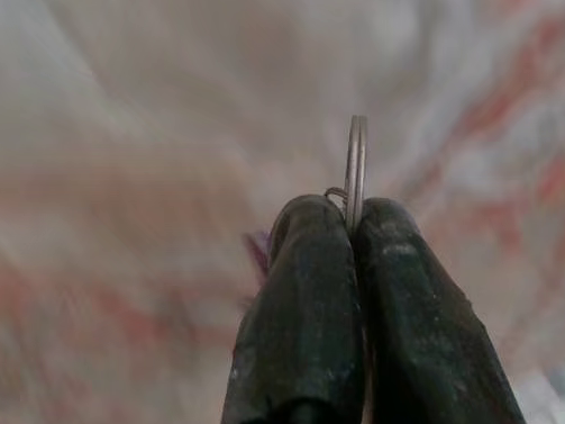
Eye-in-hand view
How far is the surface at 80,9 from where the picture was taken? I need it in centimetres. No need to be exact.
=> About 14 cm.
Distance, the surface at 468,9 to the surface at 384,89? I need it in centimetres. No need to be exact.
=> About 5 cm.
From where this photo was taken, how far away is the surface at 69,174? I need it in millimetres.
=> About 188 mm.
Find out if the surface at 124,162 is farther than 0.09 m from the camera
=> Yes.
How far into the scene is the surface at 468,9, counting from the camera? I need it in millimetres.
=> About 186 mm.
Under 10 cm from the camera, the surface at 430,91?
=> No.
